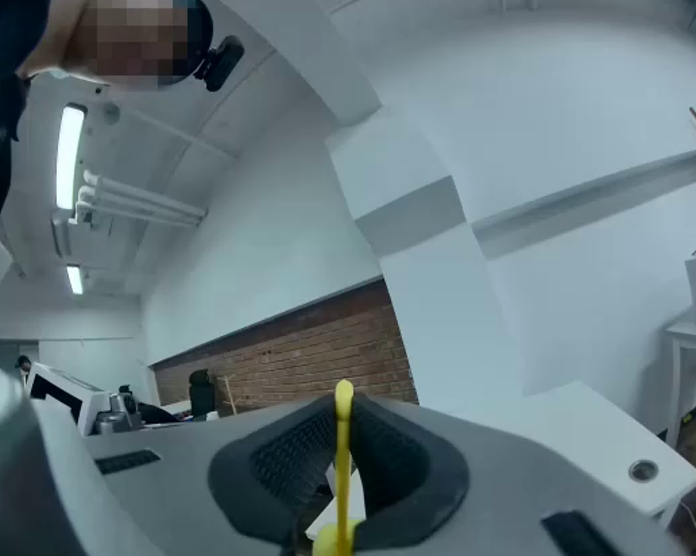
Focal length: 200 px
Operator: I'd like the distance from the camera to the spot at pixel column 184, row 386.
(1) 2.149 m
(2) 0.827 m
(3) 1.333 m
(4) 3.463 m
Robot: (1) 2.149 m
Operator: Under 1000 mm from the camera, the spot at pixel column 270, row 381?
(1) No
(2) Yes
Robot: (1) No
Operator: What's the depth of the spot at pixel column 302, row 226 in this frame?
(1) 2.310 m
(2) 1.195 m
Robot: (2) 1.195 m
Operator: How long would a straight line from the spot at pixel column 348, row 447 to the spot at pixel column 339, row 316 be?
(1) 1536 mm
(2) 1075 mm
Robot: (2) 1075 mm
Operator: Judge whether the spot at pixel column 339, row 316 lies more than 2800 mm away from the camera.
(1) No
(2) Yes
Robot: (1) No
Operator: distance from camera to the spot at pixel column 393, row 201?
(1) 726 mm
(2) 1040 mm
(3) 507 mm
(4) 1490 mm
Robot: (1) 726 mm
